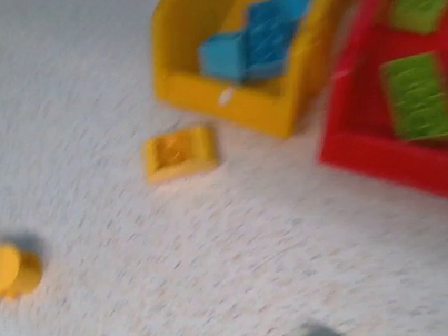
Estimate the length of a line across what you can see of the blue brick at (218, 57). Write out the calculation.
Actual span ≈ 3.7 cm
Endpoints: (199, 57), (246, 57)
Span in pixels = 246 - 199 = 47 px
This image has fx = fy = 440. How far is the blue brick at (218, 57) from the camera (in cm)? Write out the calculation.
Depth = focal length · actual span / span in pixels = 440 · 3.7 / 47 = 34.6 cm
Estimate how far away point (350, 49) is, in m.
0.261
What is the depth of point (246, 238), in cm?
32.9
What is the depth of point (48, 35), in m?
0.467
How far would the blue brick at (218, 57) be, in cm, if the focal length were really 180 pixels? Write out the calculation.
Depth = focal length · actual span / span in pixels = 180 · 3.7 / 47 = 14.2 cm
